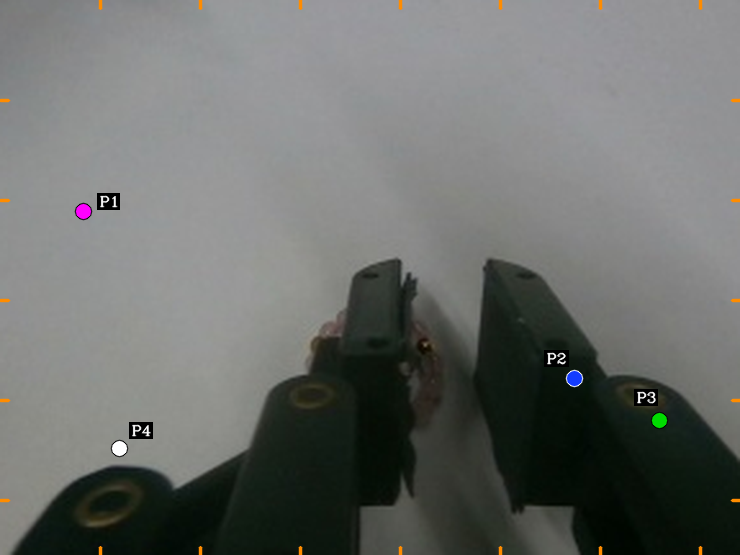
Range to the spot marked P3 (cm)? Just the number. 6.3
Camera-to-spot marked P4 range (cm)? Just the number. 10.7
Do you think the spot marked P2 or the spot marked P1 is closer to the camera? spot marked P2
